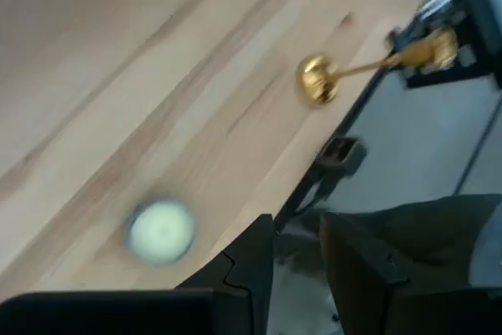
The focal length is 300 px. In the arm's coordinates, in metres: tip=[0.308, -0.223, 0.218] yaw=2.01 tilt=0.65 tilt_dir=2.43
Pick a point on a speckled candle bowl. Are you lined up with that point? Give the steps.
Speckled candle bowl: at (162, 222)
Going straight down, the gripper lands at: (146, 171)
Offset right in the image ≈ 0.004 m
Offset up in the image ≈ -0.044 m
Image right, in the arm's axes = (cos(yaw), sin(yaw)) = (cos(2.01), sin(2.01)) = (-0.425, 0.905)
Image up, in the arm's axes = (-sin(yaw), cos(yaw)) = (-0.905, -0.425)
Move = offset right · image right + offset up · image up = 0.004 · (-0.425, 0.905) + (-0.044) · (-0.905, -0.425) = (0.038, 0.022) m
New position = tip + move = (0.308, -0.223) + (0.038, 0.022) = (0.346, -0.201) m
Distance to move = √(0.038² + 0.022²) = 0.044 m
Lined up (within 0.02 m)? 0.044 ≥ 0.02, so no
